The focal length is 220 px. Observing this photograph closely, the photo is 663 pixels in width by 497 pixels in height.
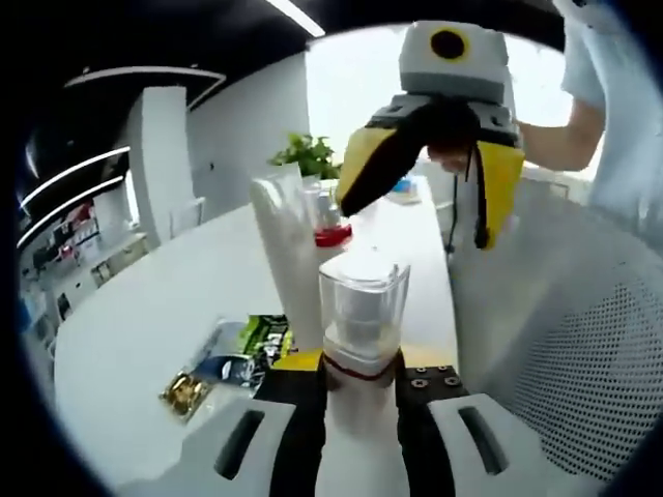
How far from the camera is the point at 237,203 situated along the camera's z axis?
265.4 centimetres

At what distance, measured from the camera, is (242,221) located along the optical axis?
34.32 inches

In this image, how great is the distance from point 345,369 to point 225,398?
0.557 ft

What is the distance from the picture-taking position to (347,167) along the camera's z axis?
0.245 ft

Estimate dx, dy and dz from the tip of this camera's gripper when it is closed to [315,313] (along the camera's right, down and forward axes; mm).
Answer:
(-24, -8, 31)

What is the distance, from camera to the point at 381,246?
45.7 cm

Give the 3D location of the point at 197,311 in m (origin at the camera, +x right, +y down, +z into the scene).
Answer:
(-0.266, 0.097, 0.299)

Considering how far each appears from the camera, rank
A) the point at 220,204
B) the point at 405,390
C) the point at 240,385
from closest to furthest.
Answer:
the point at 405,390, the point at 240,385, the point at 220,204

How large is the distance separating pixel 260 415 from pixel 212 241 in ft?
2.53

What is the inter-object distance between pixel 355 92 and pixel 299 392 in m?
2.57

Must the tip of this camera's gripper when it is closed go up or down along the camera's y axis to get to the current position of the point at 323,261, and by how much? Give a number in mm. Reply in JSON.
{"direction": "up", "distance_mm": 45}

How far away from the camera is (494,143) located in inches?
3.08

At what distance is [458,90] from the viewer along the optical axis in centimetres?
10.6

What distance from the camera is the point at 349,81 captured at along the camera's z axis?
1.85 m

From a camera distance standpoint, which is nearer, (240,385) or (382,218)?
(240,385)

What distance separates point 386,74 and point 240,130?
74.81 inches

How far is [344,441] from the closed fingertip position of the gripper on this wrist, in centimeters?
9.7

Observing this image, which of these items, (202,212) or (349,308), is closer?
(349,308)

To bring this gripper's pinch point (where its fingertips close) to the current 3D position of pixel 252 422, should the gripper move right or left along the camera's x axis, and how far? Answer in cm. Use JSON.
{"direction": "left", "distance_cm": 2.8}

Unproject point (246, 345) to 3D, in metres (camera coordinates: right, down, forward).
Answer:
(-0.128, 0.109, 0.227)

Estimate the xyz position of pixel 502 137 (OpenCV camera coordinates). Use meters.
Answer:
(0.073, -0.057, 0.077)

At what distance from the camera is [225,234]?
71.5cm

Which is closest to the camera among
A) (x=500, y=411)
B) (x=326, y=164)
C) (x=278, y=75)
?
(x=500, y=411)

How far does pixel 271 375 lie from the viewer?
0.08m

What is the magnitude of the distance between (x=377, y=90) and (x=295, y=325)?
2.49 meters

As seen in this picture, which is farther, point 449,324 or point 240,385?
point 449,324

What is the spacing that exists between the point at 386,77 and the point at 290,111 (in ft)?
3.79
